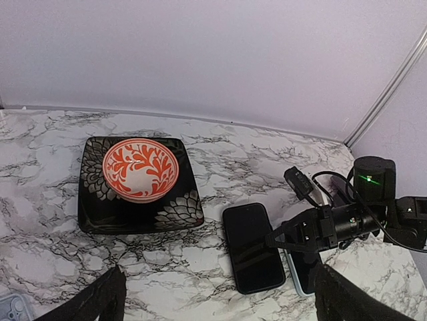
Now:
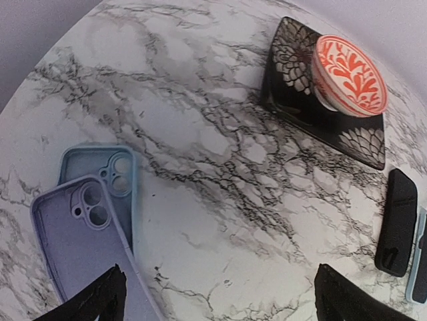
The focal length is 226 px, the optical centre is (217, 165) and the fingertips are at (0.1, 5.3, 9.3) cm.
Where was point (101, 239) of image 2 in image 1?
out of view
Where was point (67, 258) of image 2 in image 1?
out of view
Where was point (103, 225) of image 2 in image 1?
out of view
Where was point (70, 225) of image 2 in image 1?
out of view
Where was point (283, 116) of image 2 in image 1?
[98, 232]
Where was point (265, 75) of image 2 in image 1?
[79, 203]
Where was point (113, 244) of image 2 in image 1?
out of view
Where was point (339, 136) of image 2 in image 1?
[154, 218]
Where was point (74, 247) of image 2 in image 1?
out of view
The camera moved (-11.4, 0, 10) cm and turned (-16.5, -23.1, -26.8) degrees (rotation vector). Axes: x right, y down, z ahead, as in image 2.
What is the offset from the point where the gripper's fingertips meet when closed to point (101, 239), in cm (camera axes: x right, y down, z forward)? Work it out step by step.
Match in image 1: out of view, so can't triangulate
Estimated depth ≈ 15.8 cm
Right of the camera ≈ -9.3 cm
Down from the camera ≈ 6.0 cm
From the fingertips = (right, down, depth) - fingertips = (-9.3, 6.0, 15.8) - (0.1, 5.3, 9.3) = (-9.4, 0.7, 6.5) cm
Between the fingers? no
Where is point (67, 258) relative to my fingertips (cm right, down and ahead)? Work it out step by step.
Match in image 1: out of view, so can't triangulate
Estimated depth ≈ 14.5 cm
Right of the camera ≈ -12.3 cm
Down from the camera ≈ 7.6 cm
From the fingertips = (right, down, depth) - fingertips = (-12.3, 7.6, 14.5) - (0.1, 5.3, 9.3) = (-12.4, 2.3, 5.2) cm
Between the fingers? no
